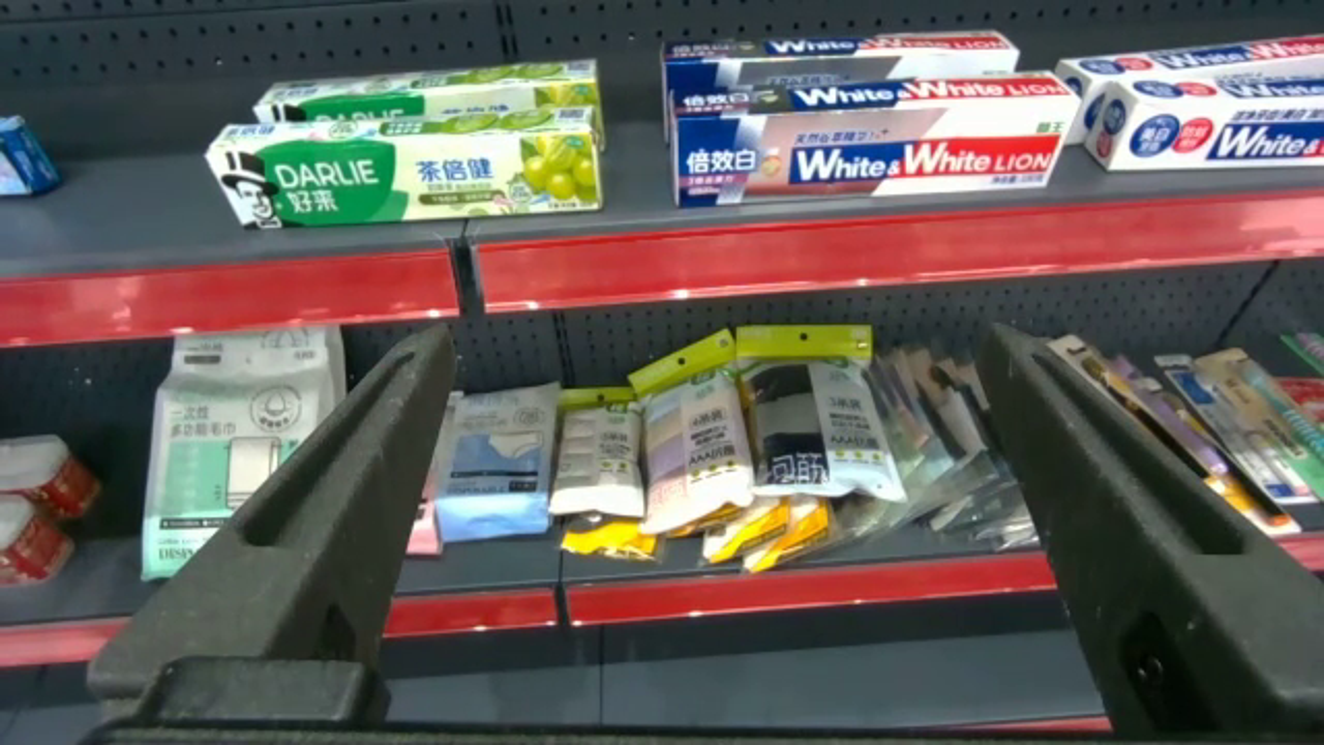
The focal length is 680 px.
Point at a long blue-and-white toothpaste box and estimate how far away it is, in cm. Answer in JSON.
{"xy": [1192, 123], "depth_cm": 40.4}
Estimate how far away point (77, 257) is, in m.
0.39
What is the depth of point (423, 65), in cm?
59.4
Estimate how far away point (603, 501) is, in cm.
70.4
